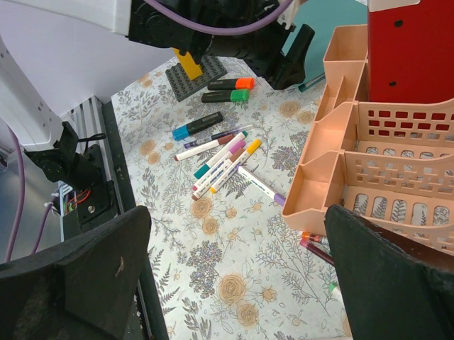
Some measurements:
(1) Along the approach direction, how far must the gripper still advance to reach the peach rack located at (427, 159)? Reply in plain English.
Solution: 143 mm ahead.
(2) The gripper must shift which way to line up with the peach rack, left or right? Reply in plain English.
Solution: It's right for the peach rack.
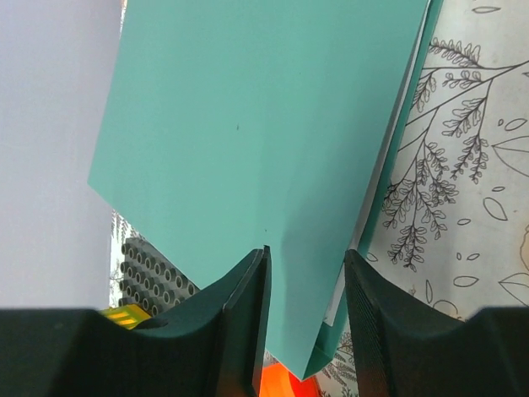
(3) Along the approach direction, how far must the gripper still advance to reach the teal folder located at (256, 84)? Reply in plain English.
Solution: 93 mm ahead.
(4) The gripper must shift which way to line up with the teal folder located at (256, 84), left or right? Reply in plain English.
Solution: It's left for the teal folder located at (256, 84).
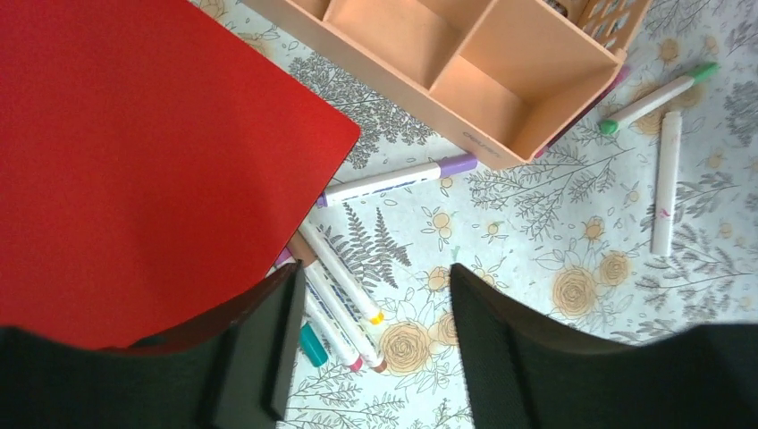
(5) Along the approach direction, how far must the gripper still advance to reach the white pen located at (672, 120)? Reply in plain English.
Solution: 189 mm ahead.
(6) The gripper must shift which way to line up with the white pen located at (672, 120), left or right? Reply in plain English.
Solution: It's right for the white pen located at (672, 120).
